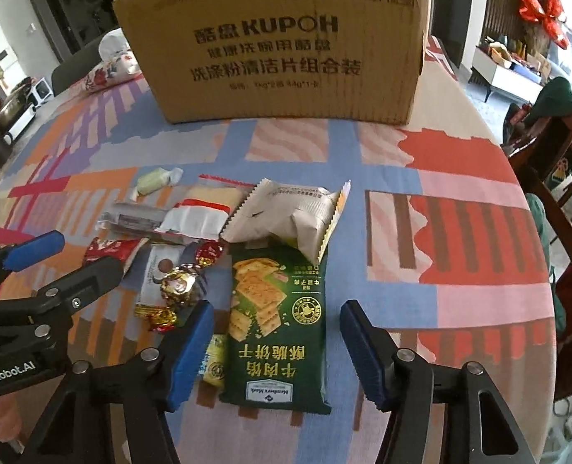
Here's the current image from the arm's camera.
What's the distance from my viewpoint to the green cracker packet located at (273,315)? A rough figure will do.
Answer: ~12 cm
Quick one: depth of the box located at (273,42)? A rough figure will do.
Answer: ~14 cm
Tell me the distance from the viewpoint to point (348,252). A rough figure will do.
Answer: ~14 cm
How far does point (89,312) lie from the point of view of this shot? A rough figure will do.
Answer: ~14 cm
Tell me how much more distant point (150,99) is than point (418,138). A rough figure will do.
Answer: ~10 cm
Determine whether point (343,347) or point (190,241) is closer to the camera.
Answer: Point (343,347)
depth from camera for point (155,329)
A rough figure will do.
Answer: ~11 cm
